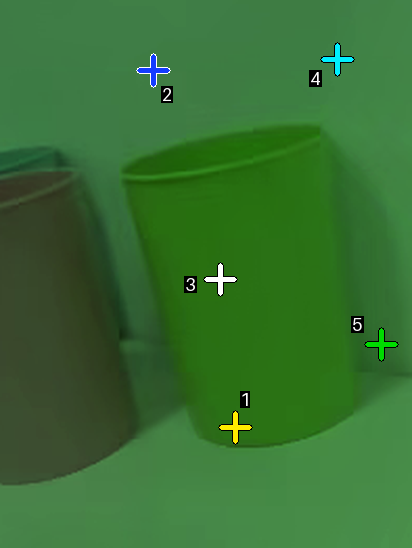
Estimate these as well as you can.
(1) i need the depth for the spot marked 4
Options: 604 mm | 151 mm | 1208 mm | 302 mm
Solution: 604 mm
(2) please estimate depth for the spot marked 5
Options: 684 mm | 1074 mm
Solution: 684 mm
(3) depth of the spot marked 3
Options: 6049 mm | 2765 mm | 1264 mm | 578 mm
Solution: 578 mm
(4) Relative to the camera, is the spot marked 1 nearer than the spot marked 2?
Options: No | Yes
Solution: Yes
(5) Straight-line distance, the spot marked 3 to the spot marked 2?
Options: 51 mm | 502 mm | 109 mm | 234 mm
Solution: 234 mm
